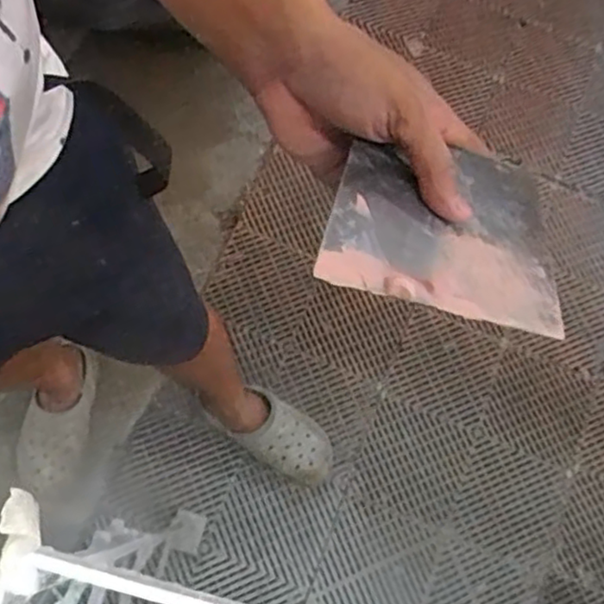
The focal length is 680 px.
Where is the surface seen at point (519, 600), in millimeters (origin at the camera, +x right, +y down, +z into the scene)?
(378, 520, 1173)

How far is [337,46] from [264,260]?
3.433ft

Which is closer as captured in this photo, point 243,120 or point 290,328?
point 290,328

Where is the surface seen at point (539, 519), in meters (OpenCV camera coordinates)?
(0.432, 0.396, 1.226)

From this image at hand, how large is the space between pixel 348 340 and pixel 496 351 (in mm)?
291

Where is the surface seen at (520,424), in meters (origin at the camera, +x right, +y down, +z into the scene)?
(0.415, 0.234, 1.283)

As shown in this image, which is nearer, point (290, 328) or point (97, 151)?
point (97, 151)

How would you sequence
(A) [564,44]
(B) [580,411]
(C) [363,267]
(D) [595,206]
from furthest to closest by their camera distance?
(A) [564,44], (D) [595,206], (B) [580,411], (C) [363,267]

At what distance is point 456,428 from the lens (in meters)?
1.285

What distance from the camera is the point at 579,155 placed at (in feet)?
5.052

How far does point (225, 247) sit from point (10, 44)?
1017 millimetres

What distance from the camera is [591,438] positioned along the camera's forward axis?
127.8 cm

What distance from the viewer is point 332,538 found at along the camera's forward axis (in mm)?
1202

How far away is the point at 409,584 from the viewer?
118.3cm

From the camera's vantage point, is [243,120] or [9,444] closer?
[9,444]

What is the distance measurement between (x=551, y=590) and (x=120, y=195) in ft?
3.402

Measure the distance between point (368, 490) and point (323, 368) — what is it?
24.5 centimetres

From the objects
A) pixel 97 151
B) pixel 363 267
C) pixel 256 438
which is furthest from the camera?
pixel 256 438

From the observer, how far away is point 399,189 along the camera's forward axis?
14.38 inches

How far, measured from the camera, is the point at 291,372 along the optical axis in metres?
1.313

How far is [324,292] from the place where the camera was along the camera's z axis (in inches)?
52.91

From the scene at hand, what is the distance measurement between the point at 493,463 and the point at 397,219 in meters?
1.009

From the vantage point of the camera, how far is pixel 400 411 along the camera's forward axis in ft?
4.272
